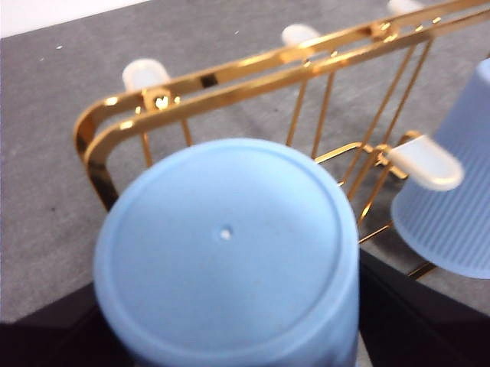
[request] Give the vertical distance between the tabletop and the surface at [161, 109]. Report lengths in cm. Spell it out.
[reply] eighteen centimetres
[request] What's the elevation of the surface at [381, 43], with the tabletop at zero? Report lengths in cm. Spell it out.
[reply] eighteen centimetres
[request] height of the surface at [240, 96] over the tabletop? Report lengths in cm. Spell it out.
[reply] seventeen centimetres
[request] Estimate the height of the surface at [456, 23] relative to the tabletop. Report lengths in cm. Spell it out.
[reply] seventeen centimetres
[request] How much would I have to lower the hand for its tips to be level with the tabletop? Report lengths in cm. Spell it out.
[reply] twelve centimetres
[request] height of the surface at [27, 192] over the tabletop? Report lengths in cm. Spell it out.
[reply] zero centimetres
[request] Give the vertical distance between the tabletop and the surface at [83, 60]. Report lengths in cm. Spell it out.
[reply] zero centimetres
